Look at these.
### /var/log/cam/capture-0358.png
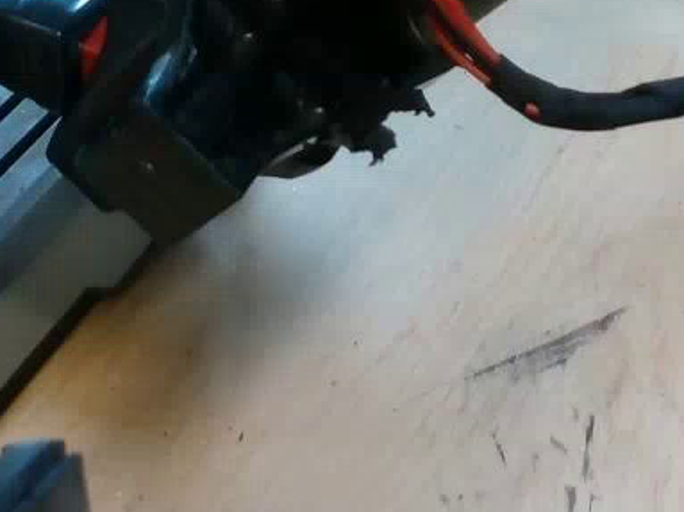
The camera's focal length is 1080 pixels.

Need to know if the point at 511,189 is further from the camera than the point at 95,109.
Yes.

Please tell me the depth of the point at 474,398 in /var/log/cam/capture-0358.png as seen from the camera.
From the lens, the point at 474,398 in /var/log/cam/capture-0358.png is about 0.37 m away.

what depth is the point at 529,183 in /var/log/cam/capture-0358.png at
The point at 529,183 in /var/log/cam/capture-0358.png sits 0.45 m from the camera.

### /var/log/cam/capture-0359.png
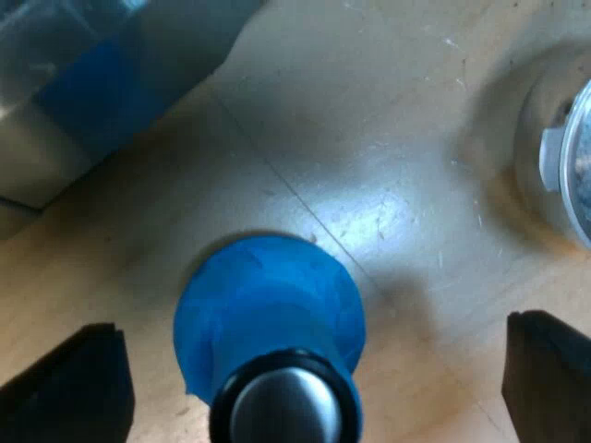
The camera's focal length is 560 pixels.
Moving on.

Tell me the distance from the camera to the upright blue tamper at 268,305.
The estimated depth of the upright blue tamper at 268,305 from the camera is 0.12 m.

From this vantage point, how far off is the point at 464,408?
The distance from the camera to the point at 464,408 is 0.17 m.

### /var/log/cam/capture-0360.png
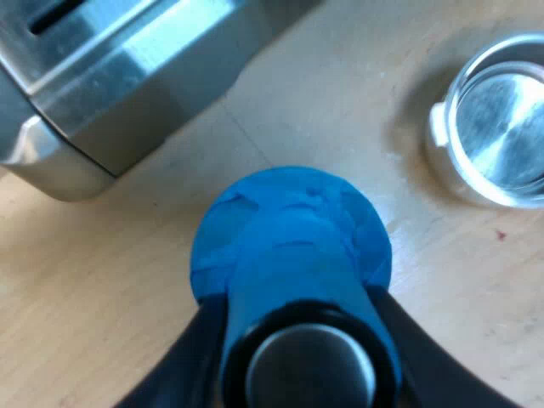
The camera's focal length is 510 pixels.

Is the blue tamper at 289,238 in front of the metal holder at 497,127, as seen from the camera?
Yes.

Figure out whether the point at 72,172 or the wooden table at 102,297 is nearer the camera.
In the comparison between the wooden table at 102,297 and the point at 72,172, the closer to the camera is the point at 72,172.

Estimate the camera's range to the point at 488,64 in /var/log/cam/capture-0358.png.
Measured from the camera, the point at 488,64 in /var/log/cam/capture-0358.png is 0.18 m away.

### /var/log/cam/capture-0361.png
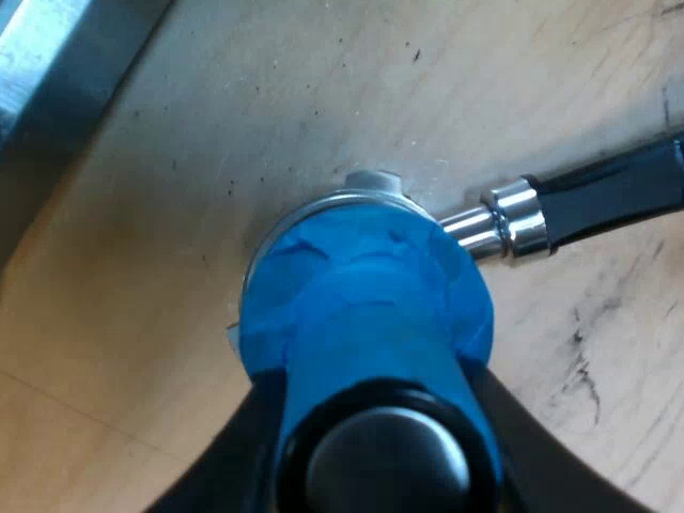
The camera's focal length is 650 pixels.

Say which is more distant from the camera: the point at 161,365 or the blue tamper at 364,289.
Of the point at 161,365 and the blue tamper at 364,289, the more remote from the camera is the point at 161,365.

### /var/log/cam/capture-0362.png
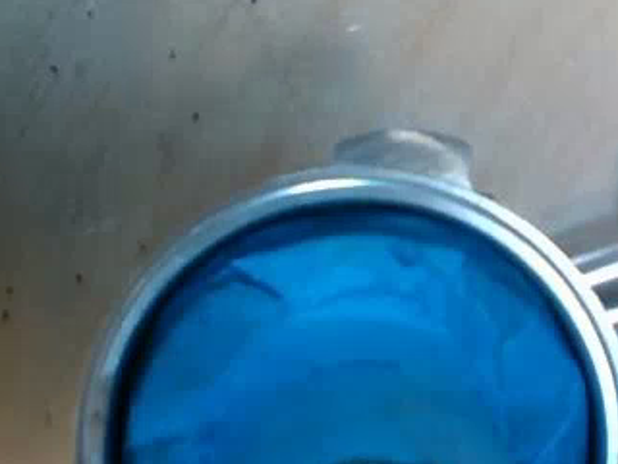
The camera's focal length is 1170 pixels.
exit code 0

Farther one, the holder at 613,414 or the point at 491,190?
Of the holder at 613,414 and the point at 491,190, the one with the larger depth is the point at 491,190.

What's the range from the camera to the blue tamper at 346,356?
Seen from the camera, the blue tamper at 346,356 lies at a depth of 0.10 m.

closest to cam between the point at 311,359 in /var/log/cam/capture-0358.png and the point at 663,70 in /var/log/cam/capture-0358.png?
Checking the point at 311,359 in /var/log/cam/capture-0358.png against the point at 663,70 in /var/log/cam/capture-0358.png, the one with less depth is the point at 311,359 in /var/log/cam/capture-0358.png.

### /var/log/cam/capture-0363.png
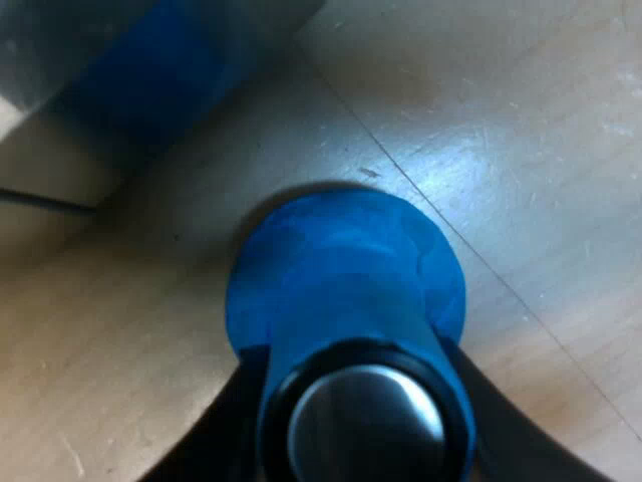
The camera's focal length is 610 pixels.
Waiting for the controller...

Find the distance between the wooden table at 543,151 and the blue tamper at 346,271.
The real-world distance between the wooden table at 543,151 and the blue tamper at 346,271 is approximately 0.06 m.

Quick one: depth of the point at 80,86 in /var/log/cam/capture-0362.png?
Measured from the camera, the point at 80,86 in /var/log/cam/capture-0362.png is 0.15 m away.

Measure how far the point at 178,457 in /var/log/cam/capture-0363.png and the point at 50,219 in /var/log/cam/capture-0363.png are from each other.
As the crow flies, the point at 178,457 in /var/log/cam/capture-0363.png to the point at 50,219 in /var/log/cam/capture-0363.png is 0.05 m.

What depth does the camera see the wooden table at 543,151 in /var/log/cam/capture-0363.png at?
The depth of the wooden table at 543,151 in /var/log/cam/capture-0363.png is 0.13 m.

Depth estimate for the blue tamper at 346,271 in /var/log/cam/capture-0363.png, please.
The distance between the lens and the blue tamper at 346,271 in /var/log/cam/capture-0363.png is 0.10 m.

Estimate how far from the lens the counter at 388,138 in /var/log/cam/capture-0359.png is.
In camera coordinates, the counter at 388,138 in /var/log/cam/capture-0359.png has a depth of 0.16 m.

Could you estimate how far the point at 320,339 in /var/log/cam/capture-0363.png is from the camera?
The z-distance from the camera to the point at 320,339 in /var/log/cam/capture-0363.png is 0.08 m.

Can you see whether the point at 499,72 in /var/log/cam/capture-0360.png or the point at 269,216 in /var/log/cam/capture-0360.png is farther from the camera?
Seen from the camera, of the point at 499,72 in /var/log/cam/capture-0360.png and the point at 269,216 in /var/log/cam/capture-0360.png the further one is the point at 499,72 in /var/log/cam/capture-0360.png.

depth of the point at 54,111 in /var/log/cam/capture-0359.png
The camera is separated from the point at 54,111 in /var/log/cam/capture-0359.png by 0.11 m.

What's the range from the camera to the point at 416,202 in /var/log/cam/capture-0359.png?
The range from the camera to the point at 416,202 in /var/log/cam/capture-0359.png is 0.16 m.

